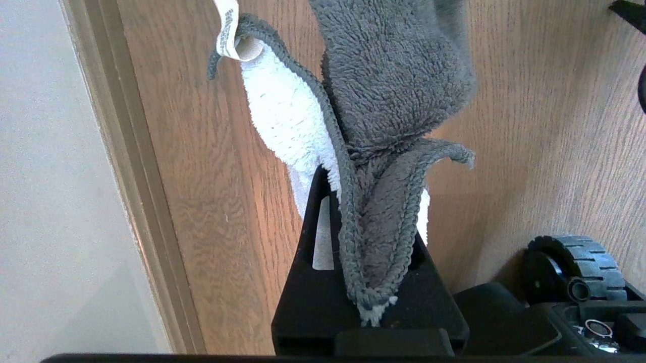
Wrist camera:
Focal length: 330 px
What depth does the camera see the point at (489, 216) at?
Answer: From the viewpoint of this photo, the point at (489, 216) is 50 cm away.
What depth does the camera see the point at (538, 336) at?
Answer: From the viewpoint of this photo, the point at (538, 336) is 32 cm away.
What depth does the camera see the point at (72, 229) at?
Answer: From the viewpoint of this photo, the point at (72, 229) is 36 cm away.
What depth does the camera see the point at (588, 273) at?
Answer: From the viewpoint of this photo, the point at (588, 273) is 39 cm away.
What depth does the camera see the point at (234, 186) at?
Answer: From the viewpoint of this photo, the point at (234, 186) is 50 cm away.
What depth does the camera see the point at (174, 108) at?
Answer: From the viewpoint of this photo, the point at (174, 108) is 45 cm away.
